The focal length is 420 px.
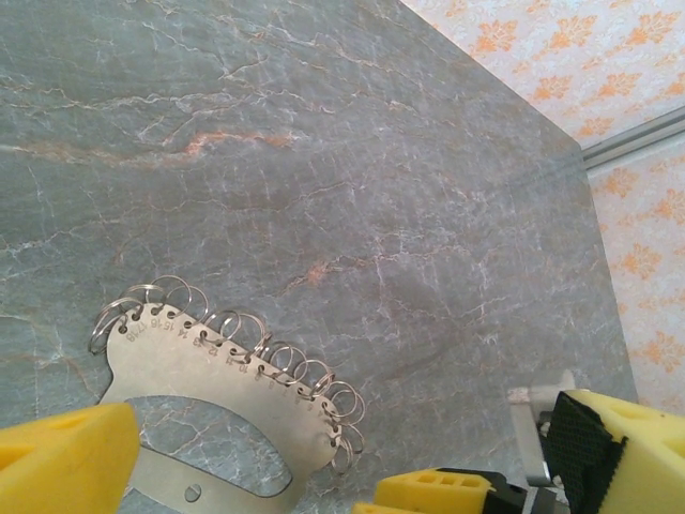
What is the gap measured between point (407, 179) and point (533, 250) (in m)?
0.221

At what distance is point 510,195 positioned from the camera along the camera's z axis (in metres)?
0.509

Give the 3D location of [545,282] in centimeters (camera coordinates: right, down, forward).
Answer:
(25.0, 2.9, 50.4)

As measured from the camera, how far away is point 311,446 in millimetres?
254

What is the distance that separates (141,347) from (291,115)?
198mm

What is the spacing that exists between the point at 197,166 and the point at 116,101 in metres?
0.056

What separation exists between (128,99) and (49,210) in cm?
8.2

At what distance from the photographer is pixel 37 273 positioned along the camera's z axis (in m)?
0.192

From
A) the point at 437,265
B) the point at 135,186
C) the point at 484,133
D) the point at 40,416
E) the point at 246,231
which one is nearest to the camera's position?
the point at 40,416

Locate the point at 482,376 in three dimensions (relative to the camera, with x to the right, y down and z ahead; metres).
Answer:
(0.131, 0.107, 0.379)

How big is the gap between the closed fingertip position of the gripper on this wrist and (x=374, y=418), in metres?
0.212

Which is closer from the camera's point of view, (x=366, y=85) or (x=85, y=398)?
(x=85, y=398)

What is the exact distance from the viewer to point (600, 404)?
0.082m

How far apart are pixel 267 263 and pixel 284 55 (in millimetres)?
175

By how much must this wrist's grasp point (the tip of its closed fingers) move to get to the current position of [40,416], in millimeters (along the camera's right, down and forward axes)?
(-129, 33, 86)

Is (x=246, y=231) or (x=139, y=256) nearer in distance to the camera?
(x=139, y=256)

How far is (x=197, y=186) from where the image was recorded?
0.254m

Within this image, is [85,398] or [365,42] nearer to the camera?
[85,398]

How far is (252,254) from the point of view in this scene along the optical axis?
0.265 metres

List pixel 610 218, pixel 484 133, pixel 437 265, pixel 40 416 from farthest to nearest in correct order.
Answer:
1. pixel 610 218
2. pixel 484 133
3. pixel 437 265
4. pixel 40 416

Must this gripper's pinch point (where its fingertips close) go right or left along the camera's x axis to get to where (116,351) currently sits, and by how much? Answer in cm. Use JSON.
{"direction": "left", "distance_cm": 10.9}

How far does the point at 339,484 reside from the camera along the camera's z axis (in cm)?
26.0

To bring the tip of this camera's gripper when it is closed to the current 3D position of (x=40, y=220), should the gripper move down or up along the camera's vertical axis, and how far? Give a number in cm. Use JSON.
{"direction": "up", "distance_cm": 5.3}

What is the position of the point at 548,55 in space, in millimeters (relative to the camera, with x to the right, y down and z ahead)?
(278, -267, 550)

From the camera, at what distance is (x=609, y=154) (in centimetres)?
71.1

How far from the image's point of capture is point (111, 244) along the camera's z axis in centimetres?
21.5

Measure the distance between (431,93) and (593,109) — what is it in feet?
1.164
